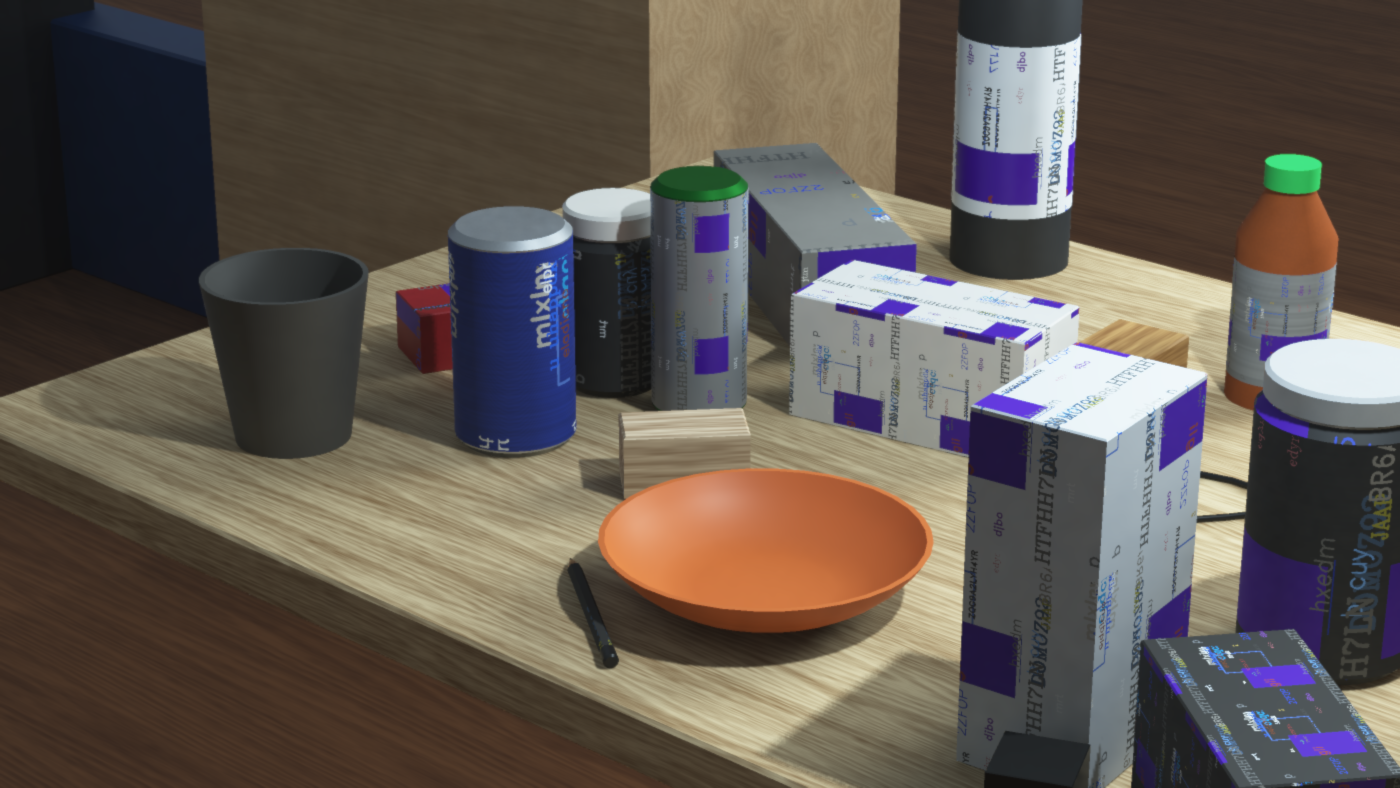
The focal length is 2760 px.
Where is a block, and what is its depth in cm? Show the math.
Pixel: (680, 445)
Opposite edges: (619, 455), (750, 450)
Apparent size = sqrt((750 - 619)**2 + (455 - 450)**2) = 131 px
Real size ~ 6.8 cm
Depth = focal length * real size / apparent size = 2760 * 6.8 / 131 = 143.3 cm
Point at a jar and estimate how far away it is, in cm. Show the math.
Pixel: (611, 291)
Opposite edges: (605, 188), (610, 397)
Apparent size = sqrt((610 - 605)**2 + (397 - 188)**2) = 209 px
Real size ~ 11.7 cm
Depth = focal length * real size / apparent size = 2760 * 11.7 / 209 = 154.5 cm
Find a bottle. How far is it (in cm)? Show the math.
Pixel: (1279, 274)
Opposite edges: (1233, 279), (1333, 287)
Apparent size = sqrt((1333 - 1233)**2 + (287 - 279)**2) = 100 px
Real size ~ 5.4 cm
Depth = focal length * real size / apparent size = 2760 * 5.4 / 100 = 149.0 cm
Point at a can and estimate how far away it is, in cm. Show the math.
Pixel: (699, 288)
Opposite edges: (651, 288), (747, 288)
Apparent size = 747 - 651 = 96 px
Real size ~ 5.2 cm
Depth = focal length * real size / apparent size = 2760 * 5.2 / 96 = 149.5 cm
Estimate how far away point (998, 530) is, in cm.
112.7
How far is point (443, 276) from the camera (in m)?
1.743
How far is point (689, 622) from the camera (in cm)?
129.9
